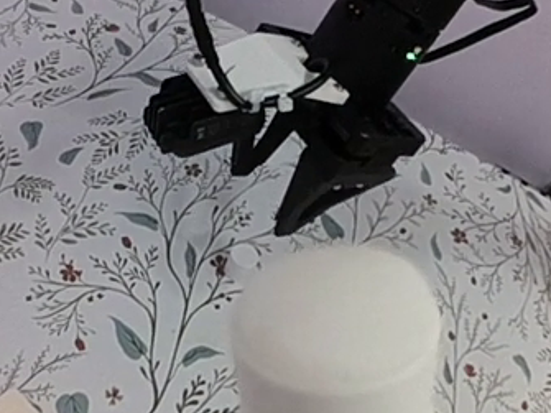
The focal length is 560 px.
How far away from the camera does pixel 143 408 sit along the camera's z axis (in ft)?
1.008

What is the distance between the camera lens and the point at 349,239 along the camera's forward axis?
453mm

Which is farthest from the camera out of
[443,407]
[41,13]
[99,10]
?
[99,10]

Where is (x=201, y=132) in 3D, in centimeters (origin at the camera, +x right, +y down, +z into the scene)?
(-3.3, -3.3, 24.7)

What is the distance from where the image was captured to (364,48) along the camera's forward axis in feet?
0.900

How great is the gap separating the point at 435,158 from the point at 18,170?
1.325 feet

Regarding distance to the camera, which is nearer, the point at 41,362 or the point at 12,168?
the point at 41,362

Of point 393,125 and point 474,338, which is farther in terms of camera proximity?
point 474,338

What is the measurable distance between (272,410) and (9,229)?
14.16 inches

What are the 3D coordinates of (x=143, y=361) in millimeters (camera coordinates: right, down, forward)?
(-81, 93, 327)

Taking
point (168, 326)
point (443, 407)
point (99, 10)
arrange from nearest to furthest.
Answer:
point (168, 326) < point (443, 407) < point (99, 10)

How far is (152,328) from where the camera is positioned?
34.3cm

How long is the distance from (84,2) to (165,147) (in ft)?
1.270

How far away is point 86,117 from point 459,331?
35.0 centimetres

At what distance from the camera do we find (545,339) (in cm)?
45.1

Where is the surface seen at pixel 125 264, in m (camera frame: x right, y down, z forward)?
(-0.101, 0.038, 0.368)

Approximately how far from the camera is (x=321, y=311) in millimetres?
41

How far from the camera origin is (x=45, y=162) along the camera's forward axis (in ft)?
1.306

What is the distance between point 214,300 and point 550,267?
13.94 inches

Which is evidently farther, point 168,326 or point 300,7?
point 300,7

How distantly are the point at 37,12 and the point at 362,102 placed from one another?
388 mm

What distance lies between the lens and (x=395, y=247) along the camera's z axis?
0.464 meters

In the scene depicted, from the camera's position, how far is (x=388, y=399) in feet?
0.125
